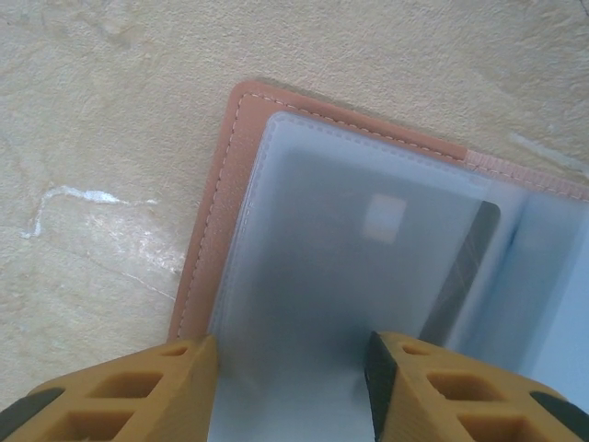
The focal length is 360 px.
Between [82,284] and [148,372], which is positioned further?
[82,284]

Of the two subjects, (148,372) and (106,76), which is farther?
(106,76)

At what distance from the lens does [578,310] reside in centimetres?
8.6

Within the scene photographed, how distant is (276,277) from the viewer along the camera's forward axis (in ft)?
0.291

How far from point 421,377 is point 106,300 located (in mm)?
85

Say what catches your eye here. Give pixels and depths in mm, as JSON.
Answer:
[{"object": "card holder", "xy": [367, 258], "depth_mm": 87}]

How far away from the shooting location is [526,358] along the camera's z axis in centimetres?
8.9

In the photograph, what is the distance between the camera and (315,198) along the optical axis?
8.6cm

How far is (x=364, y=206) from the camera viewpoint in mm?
85

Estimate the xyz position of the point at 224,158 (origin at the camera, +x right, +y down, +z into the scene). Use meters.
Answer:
(-0.018, -0.015, 0.093)

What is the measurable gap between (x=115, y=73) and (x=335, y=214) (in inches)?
2.60

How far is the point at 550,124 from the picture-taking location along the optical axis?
3.47 inches

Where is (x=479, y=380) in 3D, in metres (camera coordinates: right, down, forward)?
(0.036, 0.031, 0.069)

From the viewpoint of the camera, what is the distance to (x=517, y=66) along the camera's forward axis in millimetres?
86

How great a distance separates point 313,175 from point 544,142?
5.8cm

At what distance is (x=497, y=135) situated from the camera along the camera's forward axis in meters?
0.089

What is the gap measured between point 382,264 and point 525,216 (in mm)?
35
